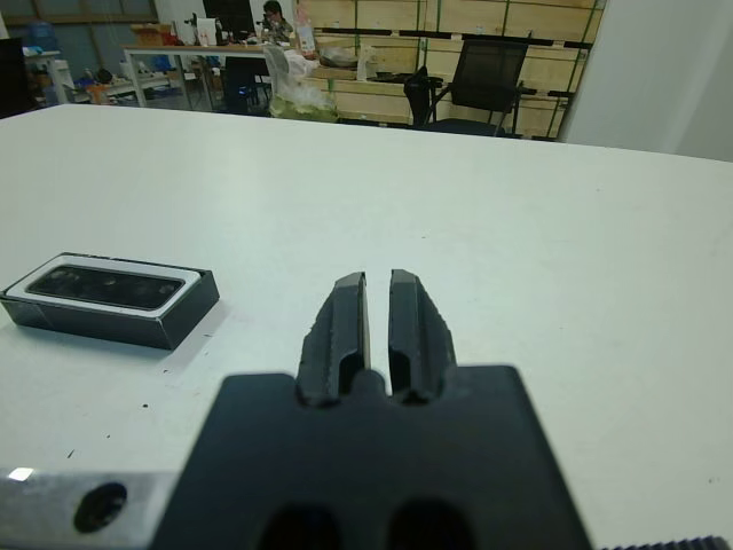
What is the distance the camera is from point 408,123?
8.485ft

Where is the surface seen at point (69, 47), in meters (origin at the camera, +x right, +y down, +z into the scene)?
(-3.241, -2.585, 3.390)

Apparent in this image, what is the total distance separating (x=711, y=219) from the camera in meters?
0.354

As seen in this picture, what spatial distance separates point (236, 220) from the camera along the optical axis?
0.313 metres

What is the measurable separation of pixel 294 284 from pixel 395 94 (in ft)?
8.911

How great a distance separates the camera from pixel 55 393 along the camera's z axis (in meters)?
0.160

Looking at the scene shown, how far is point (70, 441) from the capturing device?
0.141 meters

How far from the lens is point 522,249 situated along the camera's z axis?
11.34 inches

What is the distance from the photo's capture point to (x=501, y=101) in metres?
2.151

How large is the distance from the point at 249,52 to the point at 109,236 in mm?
3499

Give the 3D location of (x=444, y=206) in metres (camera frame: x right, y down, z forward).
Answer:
(0.070, -0.091, 0.355)

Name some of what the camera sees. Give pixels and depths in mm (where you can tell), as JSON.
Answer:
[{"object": "person", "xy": [275, 14]}, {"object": "box", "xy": [171, 321], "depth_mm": 181}]

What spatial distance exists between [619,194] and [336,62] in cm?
308.2

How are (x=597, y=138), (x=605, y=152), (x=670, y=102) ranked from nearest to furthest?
(x=605, y=152) < (x=670, y=102) < (x=597, y=138)

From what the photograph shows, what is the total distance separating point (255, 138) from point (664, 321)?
0.569 meters

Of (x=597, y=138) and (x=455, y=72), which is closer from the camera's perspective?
(x=597, y=138)

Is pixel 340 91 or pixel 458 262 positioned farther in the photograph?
pixel 340 91

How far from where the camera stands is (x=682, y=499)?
0.132 metres
